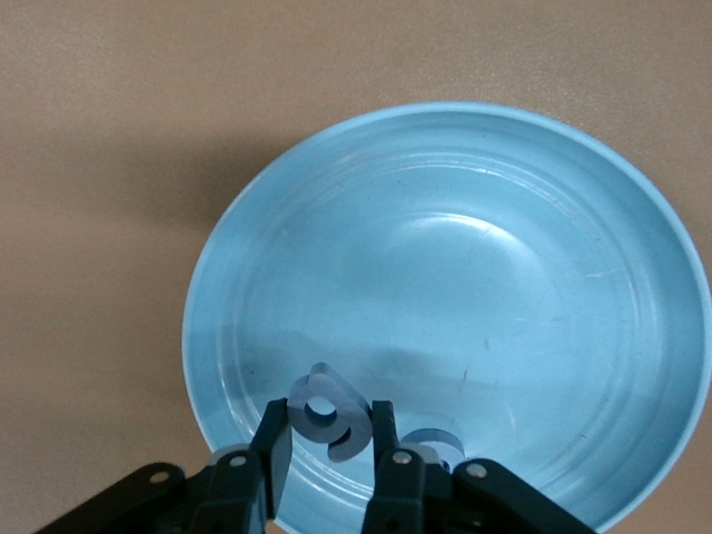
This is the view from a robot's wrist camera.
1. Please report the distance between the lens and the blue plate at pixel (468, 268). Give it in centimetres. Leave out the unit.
17.2
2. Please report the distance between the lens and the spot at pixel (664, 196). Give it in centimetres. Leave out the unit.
16.3
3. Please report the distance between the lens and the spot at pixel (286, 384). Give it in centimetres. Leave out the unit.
18.7
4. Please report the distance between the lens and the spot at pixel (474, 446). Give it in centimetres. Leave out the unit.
19.0
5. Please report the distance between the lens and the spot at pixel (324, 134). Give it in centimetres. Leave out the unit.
14.1
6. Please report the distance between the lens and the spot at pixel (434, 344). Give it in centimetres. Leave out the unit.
18.1
